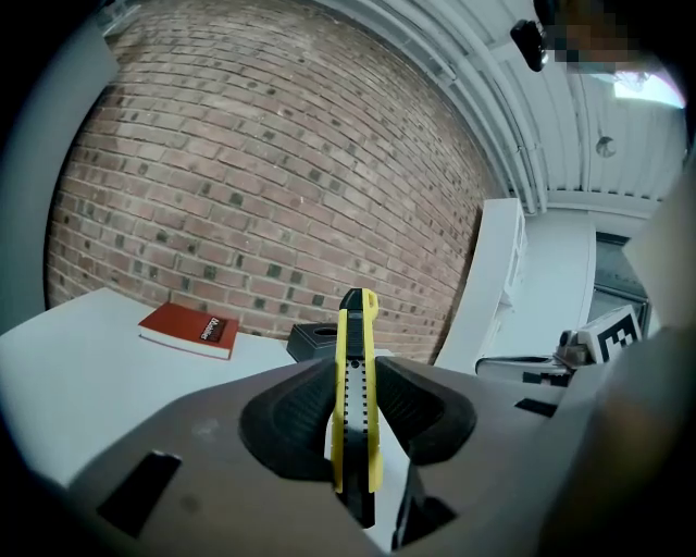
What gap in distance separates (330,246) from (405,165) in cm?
52.6

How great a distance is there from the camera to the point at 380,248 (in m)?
0.670

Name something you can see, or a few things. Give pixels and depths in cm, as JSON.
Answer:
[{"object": "utility knife", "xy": [355, 380], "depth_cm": 9.6}]

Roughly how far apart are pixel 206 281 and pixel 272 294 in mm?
211

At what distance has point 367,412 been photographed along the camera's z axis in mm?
84

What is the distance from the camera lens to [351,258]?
0.617 metres

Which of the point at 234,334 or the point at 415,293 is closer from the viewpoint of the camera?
the point at 234,334

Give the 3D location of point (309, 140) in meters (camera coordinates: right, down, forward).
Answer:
(-0.138, -0.464, 0.451)

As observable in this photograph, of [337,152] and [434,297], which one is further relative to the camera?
[434,297]

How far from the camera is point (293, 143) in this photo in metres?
0.431

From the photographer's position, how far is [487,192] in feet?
3.642

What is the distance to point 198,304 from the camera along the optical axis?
15.54 inches

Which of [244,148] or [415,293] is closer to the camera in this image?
[244,148]

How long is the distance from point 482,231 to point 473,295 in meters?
0.467

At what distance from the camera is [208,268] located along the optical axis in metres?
0.396

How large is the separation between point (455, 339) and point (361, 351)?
113.7cm

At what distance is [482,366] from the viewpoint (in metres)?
0.149

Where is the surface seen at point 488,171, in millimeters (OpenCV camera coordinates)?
(1295, -1000, 1098)
